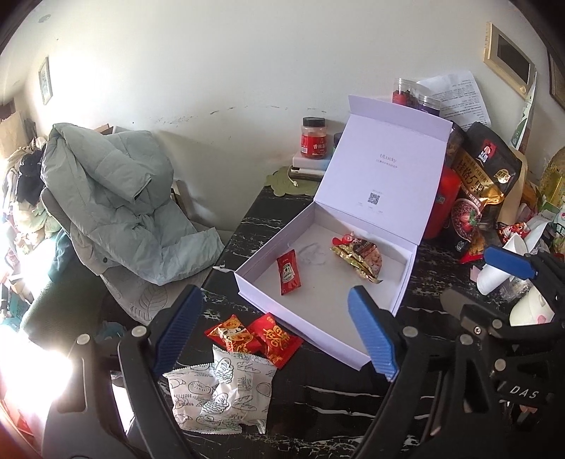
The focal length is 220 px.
Give me the range from the camera to point column 403, row 377. Use cm.
4.7
Give me the range from the camera to point column 212, row 383. Use cm.
20.5
Give me the range from the camera to point column 168, row 201. Use cm.
83.6
Give me the range from the camera to point column 346, row 85. Use cm.
45.3
